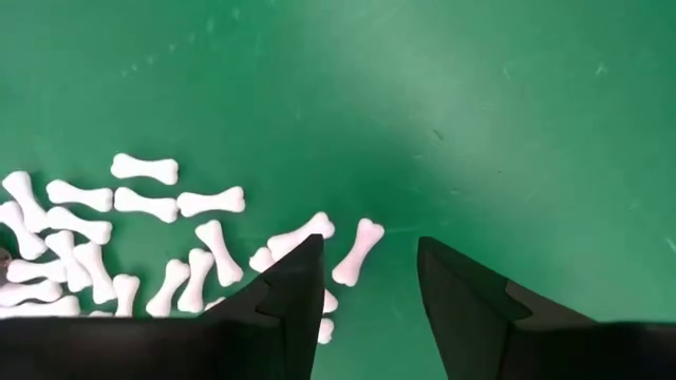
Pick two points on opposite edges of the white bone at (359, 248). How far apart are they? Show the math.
Real size ≈ 2.5 cm
Edges: (341, 283), (374, 223)
Size in the image = √((374 - 341)² + (283 - 223)²) = 68 px
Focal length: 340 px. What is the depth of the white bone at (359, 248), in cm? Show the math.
Depth = focal length × real size / size in the image = 340 × 2.5 / 68 = 12.5 cm
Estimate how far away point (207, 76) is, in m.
0.124
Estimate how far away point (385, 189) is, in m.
0.119
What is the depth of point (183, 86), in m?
0.126
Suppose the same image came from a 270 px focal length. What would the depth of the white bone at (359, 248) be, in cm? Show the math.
Depth = focal length × real size / size in the image = 270 × 2.5 / 68 = 9.9 cm
